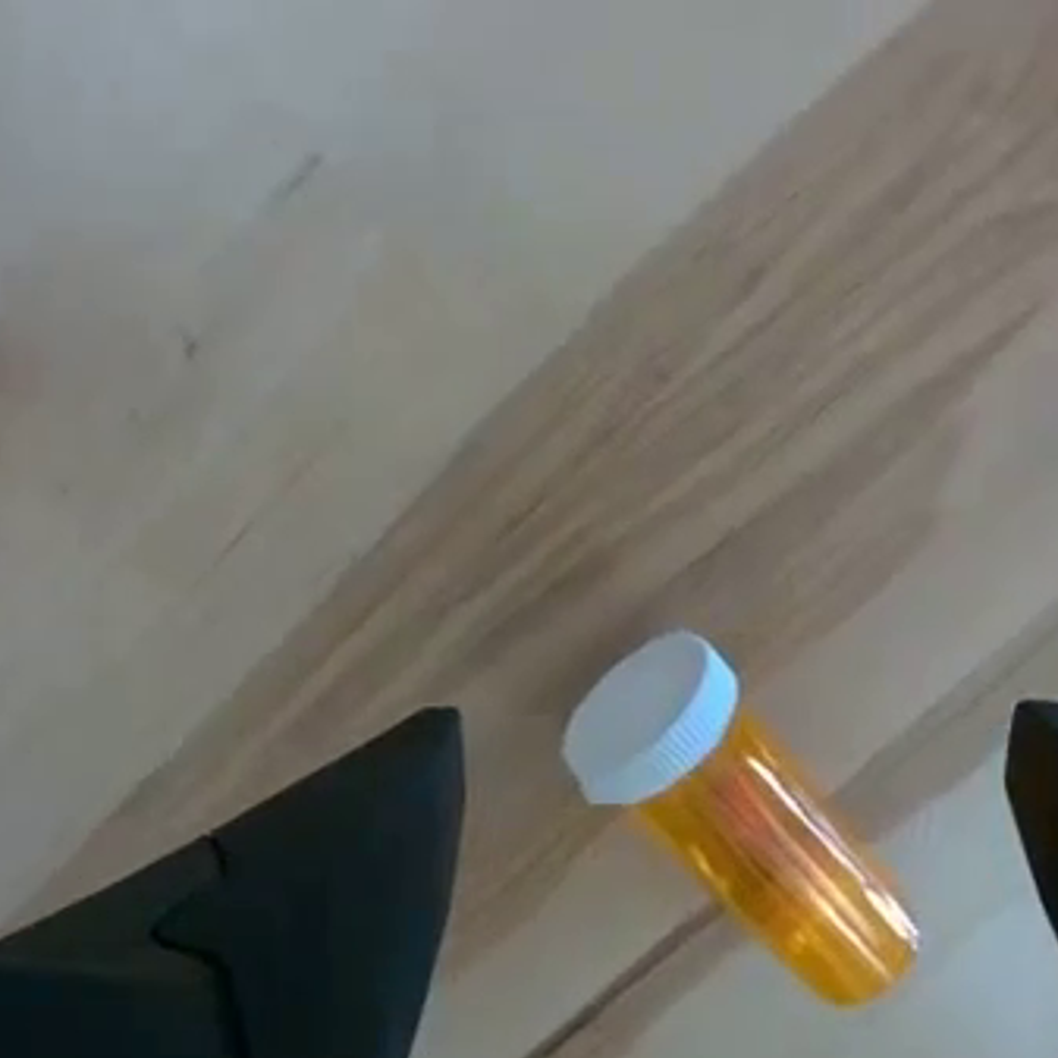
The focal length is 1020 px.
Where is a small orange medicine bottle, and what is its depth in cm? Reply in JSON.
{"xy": [673, 755], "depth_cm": 13.7}
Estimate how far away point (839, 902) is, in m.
0.153
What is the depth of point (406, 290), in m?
0.136
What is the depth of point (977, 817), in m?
0.181
